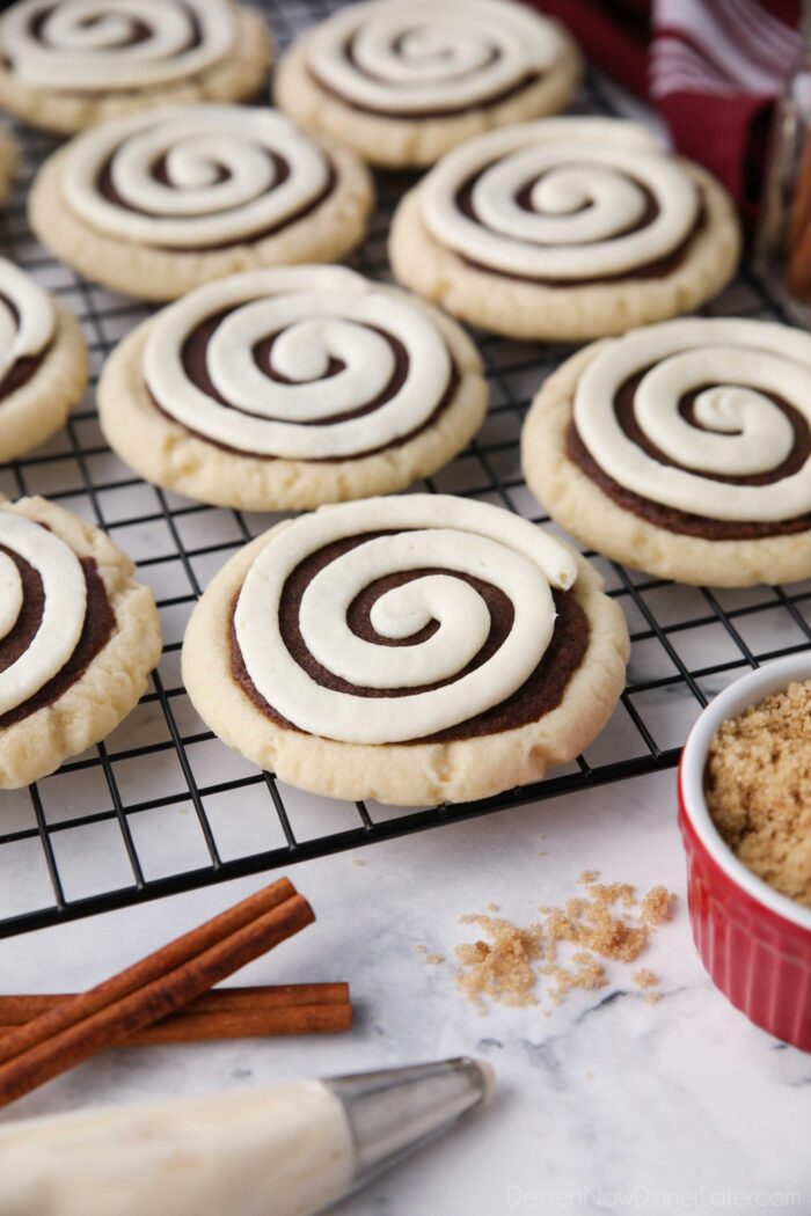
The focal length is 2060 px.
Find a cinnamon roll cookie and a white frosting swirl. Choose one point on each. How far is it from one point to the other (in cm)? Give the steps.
Cinnamon roll cookie: at (404, 651), depth ≈ 40.2 cm
White frosting swirl: at (400, 615), depth ≈ 40.9 cm
Offset across the image ≈ 0.7 cm
Depth offset = 40.9 − 40.2 = 0.7 cm
Total distance = √(offset across the image² + depth offset²) = √(0.7² + 0.7²) = 1.0 cm
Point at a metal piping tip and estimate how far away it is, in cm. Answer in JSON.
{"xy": [408, 1108], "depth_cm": 34.6}
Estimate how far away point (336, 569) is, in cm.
42.0
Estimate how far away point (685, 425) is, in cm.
45.3
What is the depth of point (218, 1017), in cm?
36.5
